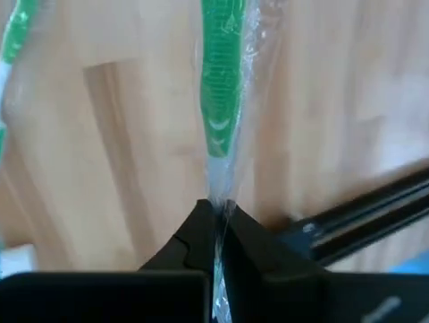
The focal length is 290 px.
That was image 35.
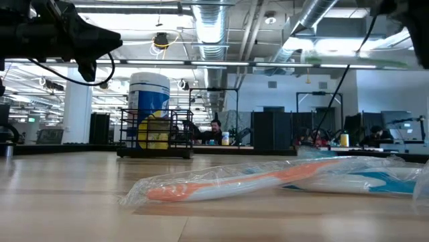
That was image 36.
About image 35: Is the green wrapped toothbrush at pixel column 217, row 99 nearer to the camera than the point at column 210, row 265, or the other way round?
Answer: the point at column 210, row 265
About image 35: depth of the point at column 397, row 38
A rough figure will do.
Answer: 31 cm
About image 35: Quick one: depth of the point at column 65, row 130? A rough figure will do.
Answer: 19 cm
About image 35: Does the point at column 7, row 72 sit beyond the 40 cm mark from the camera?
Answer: nope
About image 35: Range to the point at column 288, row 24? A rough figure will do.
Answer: 24 cm
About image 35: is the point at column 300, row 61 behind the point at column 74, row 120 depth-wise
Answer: yep
